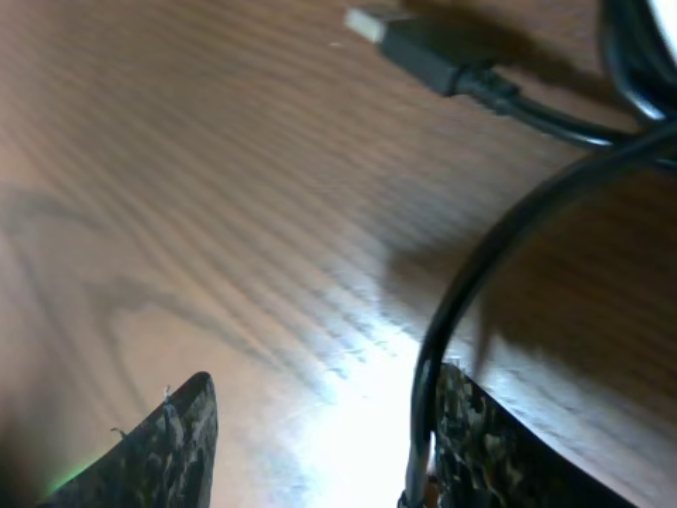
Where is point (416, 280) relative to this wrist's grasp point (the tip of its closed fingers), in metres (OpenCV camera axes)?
(0.026, -0.028, 0.027)

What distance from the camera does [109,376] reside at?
201mm

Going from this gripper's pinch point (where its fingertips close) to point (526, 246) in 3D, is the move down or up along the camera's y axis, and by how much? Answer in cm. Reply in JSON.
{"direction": "up", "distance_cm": 3.6}

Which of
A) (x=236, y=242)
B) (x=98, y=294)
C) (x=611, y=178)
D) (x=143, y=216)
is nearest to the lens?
(x=611, y=178)

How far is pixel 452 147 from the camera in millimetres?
114

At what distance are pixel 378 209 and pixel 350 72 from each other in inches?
1.50

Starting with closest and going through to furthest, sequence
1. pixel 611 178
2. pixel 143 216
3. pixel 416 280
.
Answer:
pixel 611 178
pixel 416 280
pixel 143 216

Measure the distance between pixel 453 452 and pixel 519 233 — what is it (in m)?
0.054

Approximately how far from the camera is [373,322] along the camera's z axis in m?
0.130

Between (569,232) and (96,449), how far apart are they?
0.224m

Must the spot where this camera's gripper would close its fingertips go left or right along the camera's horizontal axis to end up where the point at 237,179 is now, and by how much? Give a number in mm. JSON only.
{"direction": "left", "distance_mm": 28}

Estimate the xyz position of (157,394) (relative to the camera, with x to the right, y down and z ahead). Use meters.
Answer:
(-0.075, 0.058, 0.184)

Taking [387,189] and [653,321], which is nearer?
[653,321]

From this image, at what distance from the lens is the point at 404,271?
123mm

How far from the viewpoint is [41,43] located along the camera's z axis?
20.1 cm

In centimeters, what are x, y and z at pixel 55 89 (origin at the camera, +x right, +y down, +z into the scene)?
(-12.8, -7.5, 19.9)

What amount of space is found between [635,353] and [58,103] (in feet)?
0.758

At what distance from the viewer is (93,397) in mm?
209

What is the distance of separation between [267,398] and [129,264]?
83mm

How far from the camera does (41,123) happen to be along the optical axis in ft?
0.681

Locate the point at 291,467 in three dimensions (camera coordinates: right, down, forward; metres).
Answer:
(-0.016, 0.071, 0.151)

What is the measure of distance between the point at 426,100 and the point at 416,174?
18 mm

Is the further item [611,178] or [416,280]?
[416,280]

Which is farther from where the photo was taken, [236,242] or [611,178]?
[236,242]

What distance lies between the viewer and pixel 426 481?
0.083m

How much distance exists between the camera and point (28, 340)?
0.237 m

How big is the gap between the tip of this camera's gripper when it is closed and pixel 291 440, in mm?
62
